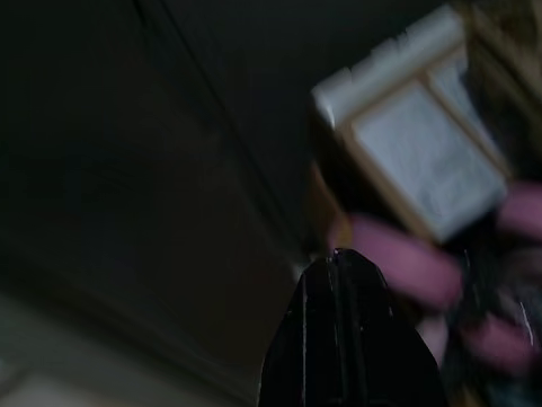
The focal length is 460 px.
**What distance separates the surface at 410,362 from the camera? I need it in mm.**
74 millimetres

**What distance separates the surface at 375,297 from the camera? I need it in mm.**
82 millimetres

**What distance separates the surface at 389,400 from the camera? I need it in mm.**
66 millimetres

**What distance separates the surface at 283,383 from the camera? I need it in mm.**
71 millimetres

